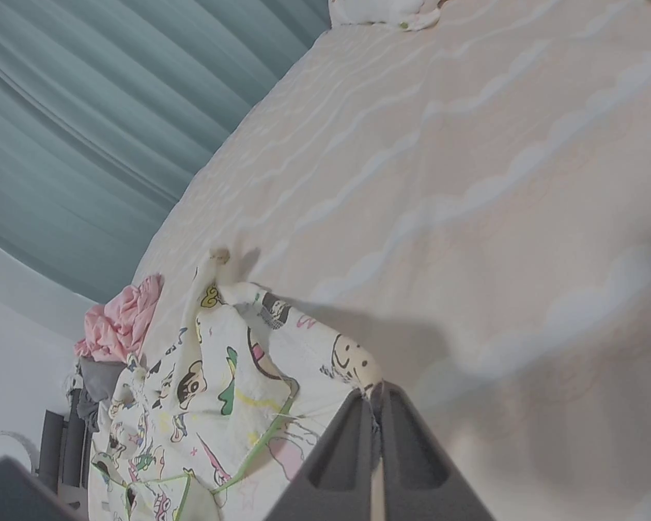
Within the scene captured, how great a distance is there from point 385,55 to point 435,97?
189mm

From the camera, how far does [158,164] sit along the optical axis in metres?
1.44

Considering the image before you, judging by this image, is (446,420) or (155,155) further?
(155,155)

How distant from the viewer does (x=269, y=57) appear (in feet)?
3.62

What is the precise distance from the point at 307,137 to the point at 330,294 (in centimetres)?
23.9

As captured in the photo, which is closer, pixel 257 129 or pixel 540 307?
pixel 540 307

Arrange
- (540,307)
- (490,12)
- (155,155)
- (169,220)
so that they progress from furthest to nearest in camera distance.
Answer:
(155,155), (169,220), (490,12), (540,307)

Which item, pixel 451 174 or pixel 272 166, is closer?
pixel 451 174

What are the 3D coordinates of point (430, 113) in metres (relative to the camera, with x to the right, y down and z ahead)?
(0.074, -0.108, 0.168)

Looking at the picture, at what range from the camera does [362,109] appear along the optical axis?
0.25 m

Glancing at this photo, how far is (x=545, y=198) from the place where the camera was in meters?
0.09

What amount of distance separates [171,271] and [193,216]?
6.93 inches

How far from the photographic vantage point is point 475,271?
101 mm

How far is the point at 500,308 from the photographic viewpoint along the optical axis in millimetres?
88

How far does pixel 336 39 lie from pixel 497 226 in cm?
70.9

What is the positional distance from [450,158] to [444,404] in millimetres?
127

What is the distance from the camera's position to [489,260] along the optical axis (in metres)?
0.10

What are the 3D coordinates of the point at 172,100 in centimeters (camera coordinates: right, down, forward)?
(-83.0, -81.4, 119.1)

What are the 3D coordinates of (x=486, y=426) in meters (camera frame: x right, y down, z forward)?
(0.054, 0.059, 0.074)

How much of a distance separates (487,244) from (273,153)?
36.0 centimetres

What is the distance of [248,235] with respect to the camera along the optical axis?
30.4 cm

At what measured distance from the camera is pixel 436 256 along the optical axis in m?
0.12

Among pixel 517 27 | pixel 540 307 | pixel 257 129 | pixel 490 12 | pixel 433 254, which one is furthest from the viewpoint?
pixel 257 129
